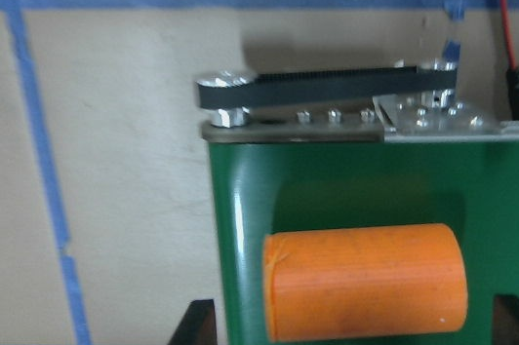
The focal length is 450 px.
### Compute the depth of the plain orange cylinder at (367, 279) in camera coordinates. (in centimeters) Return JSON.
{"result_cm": 18.6}

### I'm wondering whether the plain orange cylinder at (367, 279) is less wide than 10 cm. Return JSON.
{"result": true}

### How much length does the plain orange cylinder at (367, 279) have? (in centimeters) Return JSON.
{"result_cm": 8.3}

